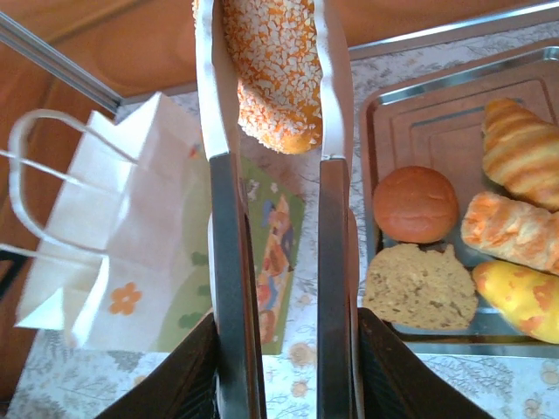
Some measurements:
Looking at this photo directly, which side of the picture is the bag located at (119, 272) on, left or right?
Left
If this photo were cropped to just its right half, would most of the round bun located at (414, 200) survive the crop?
Yes
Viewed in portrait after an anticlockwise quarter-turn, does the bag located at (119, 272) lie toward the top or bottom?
Bottom
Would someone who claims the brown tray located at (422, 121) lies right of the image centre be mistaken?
No
